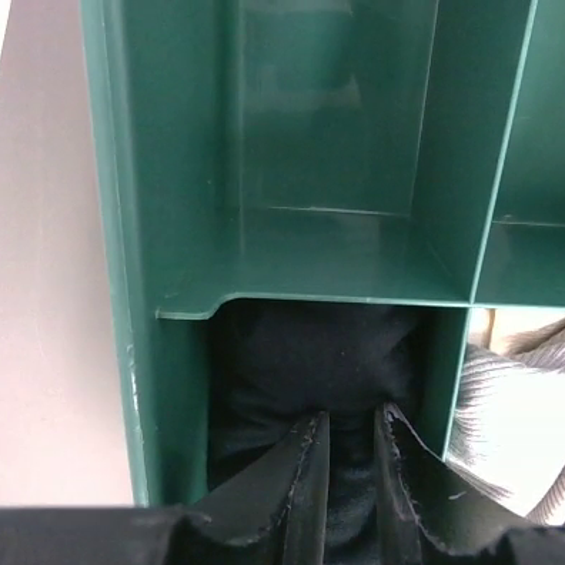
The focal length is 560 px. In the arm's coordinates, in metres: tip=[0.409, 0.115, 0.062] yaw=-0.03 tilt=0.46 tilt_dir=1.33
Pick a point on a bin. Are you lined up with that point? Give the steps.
Bin: at (447, 156)
Spot straight below the gripper: (349, 415)
Gap right in the image ≈ 0.026 m
Gap up in the image ≈ 0.064 m
Image right, in the arm's axes = (cos(yaw), sin(yaw)) = (cos(-0.03), sin(-0.03)) = (1.000, -0.030)
Image up, in the arm's axes = (-sin(yaw), cos(yaw)) = (0.030, 1.000)
Move = gap right × image right + gap up × image up = 0.026 × (1.000, -0.030) + 0.064 × (0.030, 1.000) = (0.028, 0.063) m
New position = tip + move = (0.409, 0.115) + (0.028, 0.063) = (0.437, 0.178) m
Length of the move = √(0.028² + 0.063²) = 0.069 m
Lined up (within 0.02 m)? 0.069 ≥ 0.02, so no
